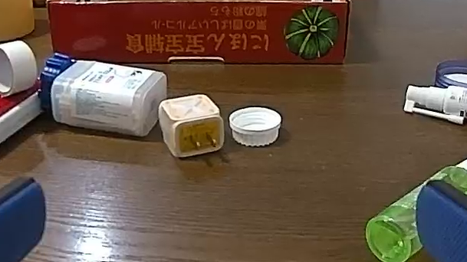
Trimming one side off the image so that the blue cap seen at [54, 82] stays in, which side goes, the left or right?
right
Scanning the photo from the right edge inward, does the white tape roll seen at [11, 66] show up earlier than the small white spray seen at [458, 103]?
no
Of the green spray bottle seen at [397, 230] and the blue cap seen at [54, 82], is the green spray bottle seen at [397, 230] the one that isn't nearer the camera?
no
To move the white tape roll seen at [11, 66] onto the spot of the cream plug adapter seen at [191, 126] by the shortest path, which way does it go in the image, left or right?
right
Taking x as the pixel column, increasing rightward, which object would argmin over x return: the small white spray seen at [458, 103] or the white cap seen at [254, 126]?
the white cap
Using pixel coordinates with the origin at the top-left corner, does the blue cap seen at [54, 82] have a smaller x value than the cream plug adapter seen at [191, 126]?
yes
